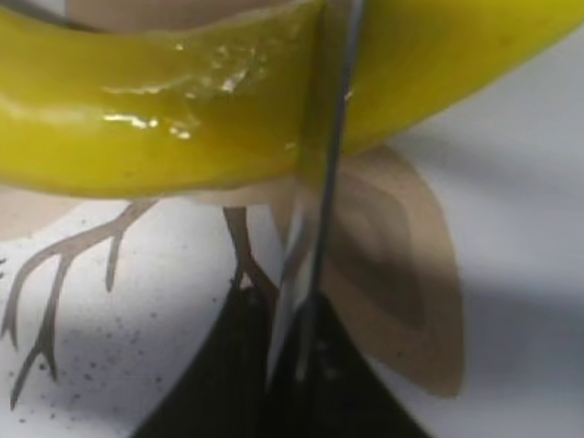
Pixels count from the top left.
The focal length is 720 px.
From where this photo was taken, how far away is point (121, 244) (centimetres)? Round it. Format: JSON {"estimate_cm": 15}
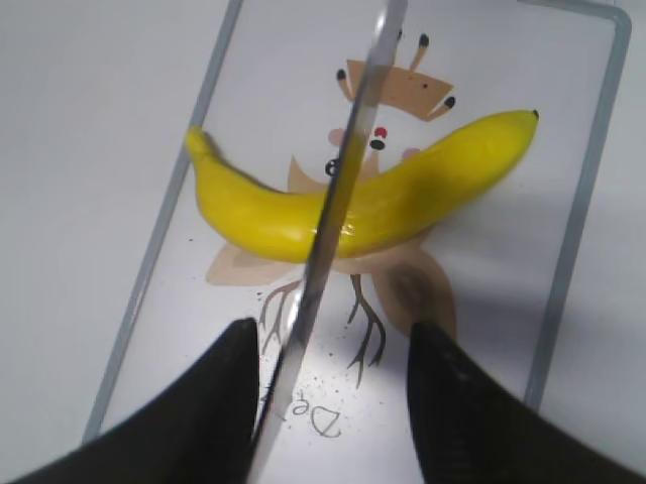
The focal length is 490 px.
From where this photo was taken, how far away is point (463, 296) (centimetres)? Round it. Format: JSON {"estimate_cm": 26}
